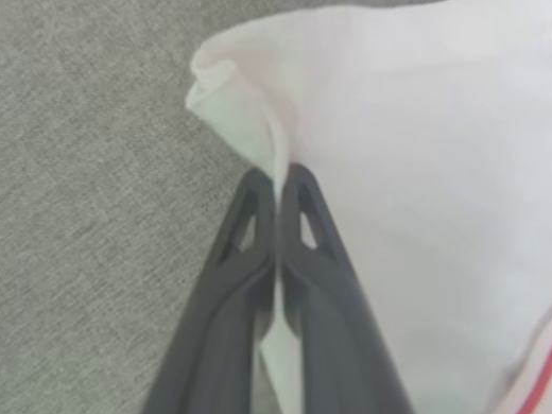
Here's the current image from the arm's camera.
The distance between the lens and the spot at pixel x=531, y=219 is 147 millimetres.
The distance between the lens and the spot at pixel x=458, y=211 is 147 millimetres.
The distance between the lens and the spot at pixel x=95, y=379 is 158 millimetres.
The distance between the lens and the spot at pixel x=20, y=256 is 159 millimetres.
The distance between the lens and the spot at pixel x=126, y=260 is 155 millimetres.
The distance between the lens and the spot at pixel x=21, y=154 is 158 millimetres.
